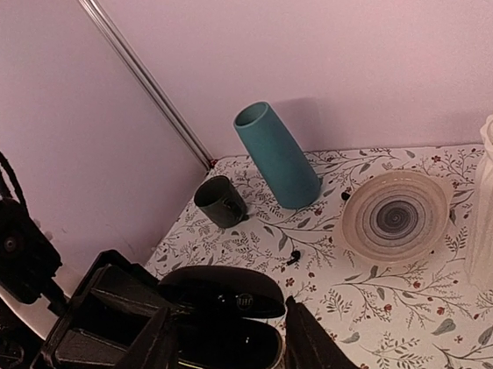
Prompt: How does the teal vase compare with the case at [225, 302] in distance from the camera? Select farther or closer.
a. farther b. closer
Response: a

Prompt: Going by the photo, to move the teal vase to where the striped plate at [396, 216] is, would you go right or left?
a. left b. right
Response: b

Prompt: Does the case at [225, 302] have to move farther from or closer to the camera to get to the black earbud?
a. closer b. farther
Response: b

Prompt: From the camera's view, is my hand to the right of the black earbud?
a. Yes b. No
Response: b

